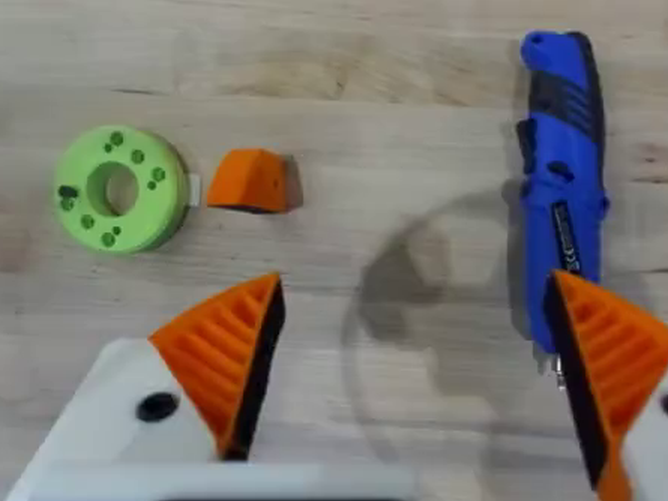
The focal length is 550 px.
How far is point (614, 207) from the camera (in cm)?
37.5
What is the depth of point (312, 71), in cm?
38.5
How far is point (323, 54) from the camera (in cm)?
38.4
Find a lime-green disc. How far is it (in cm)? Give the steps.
Position in the image: (131, 231)
Edges: (54, 189), (188, 189)
Apparent span = 188 − 54 = 134 px
Real span ≈ 8.8 cm
Depth = focal length × real span / apparent span = 550 × 8.8 / 134 = 36.1 cm
